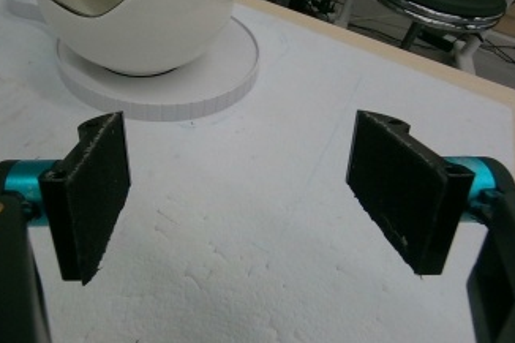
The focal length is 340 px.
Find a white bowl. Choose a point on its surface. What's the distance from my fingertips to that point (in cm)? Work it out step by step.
Where the fingertips would meet: at (238, 173), depth ≈ 11.2 cm
White bowl: at (138, 15), depth ≈ 18.9 cm
Forward = object depth − fingertip depth = 18.9 − 11.2 = 7.7 cm
Right of the fingertips ≈ -4.9 cm
Down from the fingertips ≈ -8.2 cm
Straight-line distance = √(forward² + right² + down²) = √(7.7² + (-4.9)² + (-8.2)²) = 12.3 cm
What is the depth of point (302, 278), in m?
0.17
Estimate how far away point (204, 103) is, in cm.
24.4
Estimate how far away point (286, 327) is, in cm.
15.6
